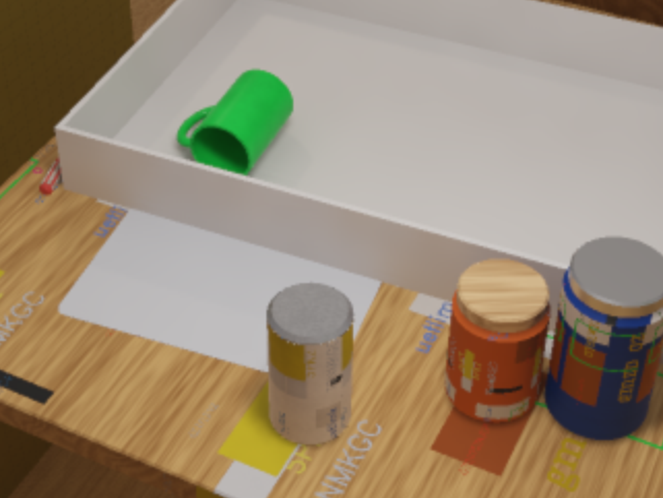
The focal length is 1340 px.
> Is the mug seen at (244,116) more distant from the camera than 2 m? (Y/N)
N.
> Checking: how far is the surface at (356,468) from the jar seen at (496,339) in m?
~0.151 m.
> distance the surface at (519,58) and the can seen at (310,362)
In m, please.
~0.600 m.
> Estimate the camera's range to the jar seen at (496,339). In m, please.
~1.029 m.
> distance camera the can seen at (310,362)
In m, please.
~1.009 m.
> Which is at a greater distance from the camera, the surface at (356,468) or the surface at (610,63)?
The surface at (610,63).
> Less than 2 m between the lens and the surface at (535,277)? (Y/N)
Y.
